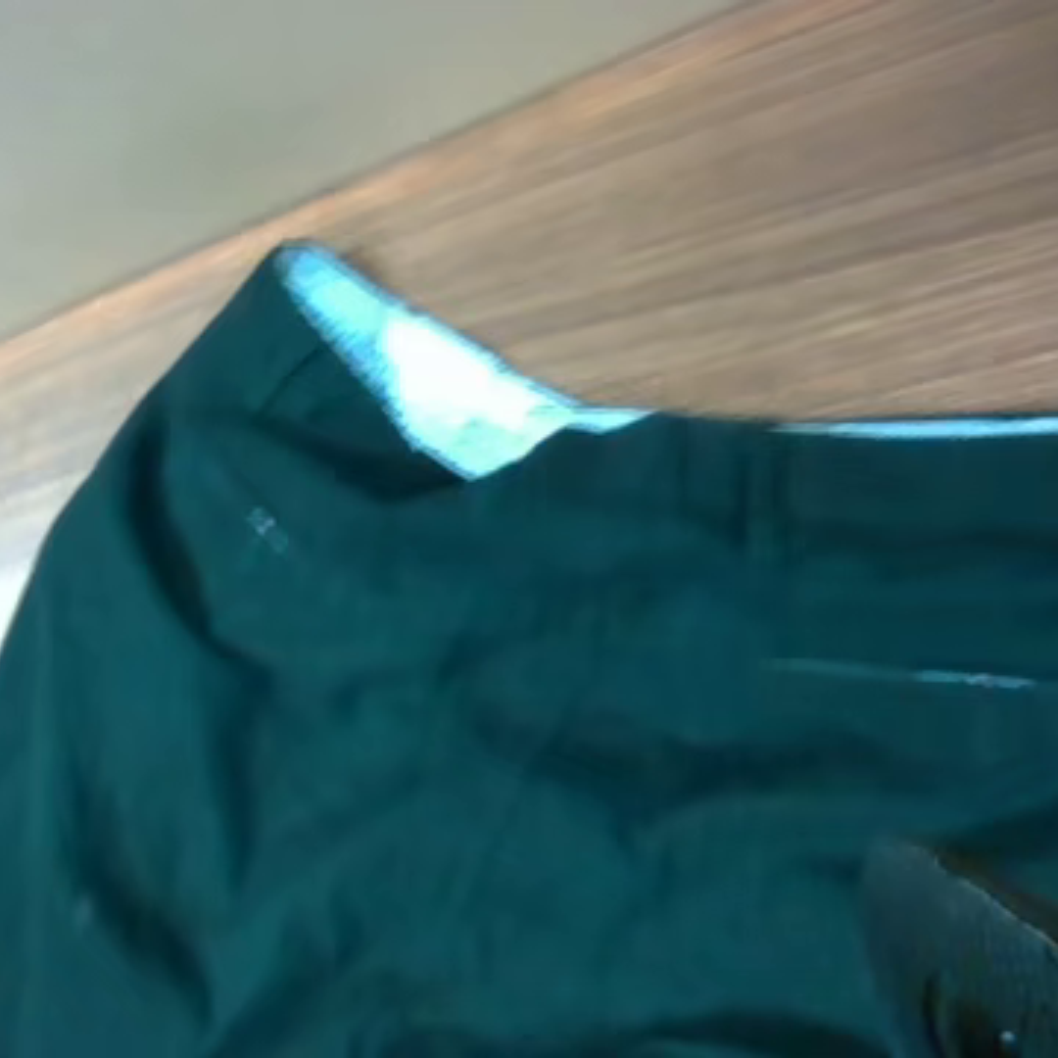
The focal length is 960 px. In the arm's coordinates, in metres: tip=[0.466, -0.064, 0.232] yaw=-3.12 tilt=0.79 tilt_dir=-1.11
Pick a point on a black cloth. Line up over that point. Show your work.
Black cloth: at (445, 750)
Where the gripper would land: (718, 821)
Offset right in the image: about -0.097 m
Offset up in the image: about 0.024 m
Image right, in the arm's axes = (cos(yaw), sin(yaw)) = (cos(-3.12), sin(-3.12)) = (-1.000, -0.022)
Image up, in the arm's axes = (-sin(yaw), cos(yaw)) = (0.022, -1.000)
Move = offset right * image right + offset up * image up = -0.097 * (-1.000, -0.022) + 0.024 * (0.022, -1.000) = (0.098, -0.022) m
Target = tip + move = (0.466, -0.064) + (0.098, -0.022) = (0.564, -0.086) m
Distance to move = sqrt(0.098^2 + (-0.022)^2) = 0.100 m
Lined up to begin with (within 0.02 m)? 0.100 >= 0.02, so no
